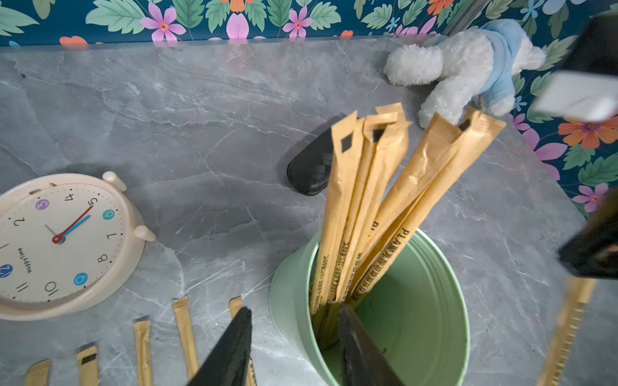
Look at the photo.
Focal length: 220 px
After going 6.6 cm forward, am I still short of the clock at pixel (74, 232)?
yes
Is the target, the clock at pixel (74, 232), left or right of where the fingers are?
Easy: left.
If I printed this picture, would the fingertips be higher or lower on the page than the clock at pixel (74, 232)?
In the picture, the fingertips appear lower than the clock at pixel (74, 232).
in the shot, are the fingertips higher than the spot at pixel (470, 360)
Yes.
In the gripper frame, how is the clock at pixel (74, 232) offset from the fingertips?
It's 21.6 cm to the left, 3.7 cm down and 10.8 cm forward.
